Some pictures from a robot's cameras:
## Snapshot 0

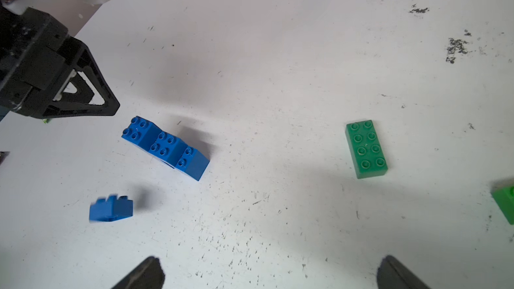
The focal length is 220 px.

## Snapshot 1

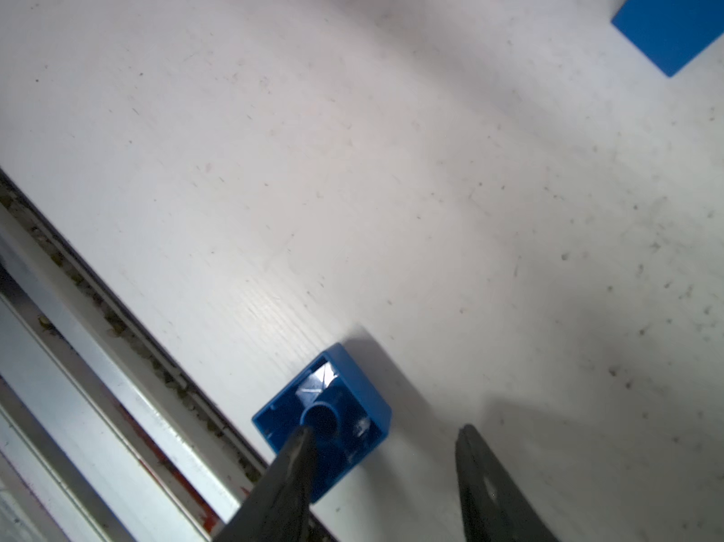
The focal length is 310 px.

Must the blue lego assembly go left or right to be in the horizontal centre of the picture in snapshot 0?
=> right
